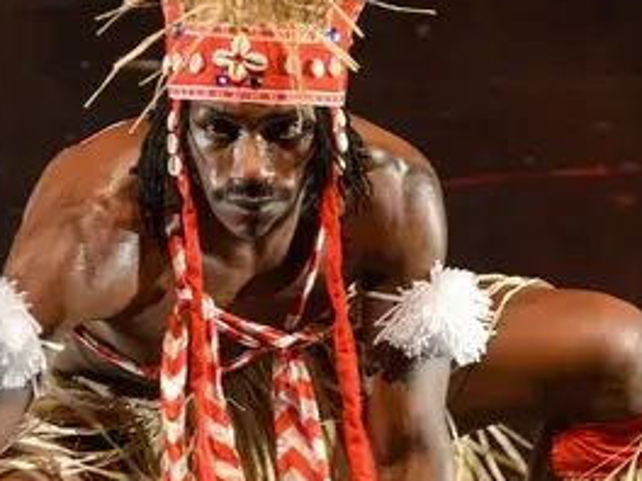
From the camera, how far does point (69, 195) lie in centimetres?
487

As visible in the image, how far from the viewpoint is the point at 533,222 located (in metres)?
7.53

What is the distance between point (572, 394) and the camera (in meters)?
5.23

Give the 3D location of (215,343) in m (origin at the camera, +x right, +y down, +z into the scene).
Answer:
(-0.09, 0.09, 4.96)

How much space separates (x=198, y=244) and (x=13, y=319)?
1.04 feet

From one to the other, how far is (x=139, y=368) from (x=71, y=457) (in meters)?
0.11

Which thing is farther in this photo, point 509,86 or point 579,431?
point 509,86

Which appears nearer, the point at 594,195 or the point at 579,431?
the point at 579,431

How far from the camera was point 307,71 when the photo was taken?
4663 mm

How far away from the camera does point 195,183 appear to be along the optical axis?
4.87 metres

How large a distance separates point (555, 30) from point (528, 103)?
596 mm

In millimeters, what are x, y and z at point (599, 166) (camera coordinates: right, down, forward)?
(378, -101, 7870)

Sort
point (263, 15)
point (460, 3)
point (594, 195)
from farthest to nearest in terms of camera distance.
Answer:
point (460, 3) → point (594, 195) → point (263, 15)

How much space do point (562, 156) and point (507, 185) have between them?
195mm

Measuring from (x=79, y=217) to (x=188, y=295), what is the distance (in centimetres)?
12

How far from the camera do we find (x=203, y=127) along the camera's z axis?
185 inches

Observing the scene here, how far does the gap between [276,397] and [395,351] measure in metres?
0.19

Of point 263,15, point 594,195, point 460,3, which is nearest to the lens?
point 263,15

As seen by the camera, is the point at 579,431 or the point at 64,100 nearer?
the point at 579,431

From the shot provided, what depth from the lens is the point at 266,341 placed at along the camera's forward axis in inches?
201

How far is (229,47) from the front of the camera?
4629 millimetres

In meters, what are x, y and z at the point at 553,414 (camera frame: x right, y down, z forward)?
(0.21, 0.16, 5.28)

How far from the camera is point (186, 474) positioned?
5.12 metres
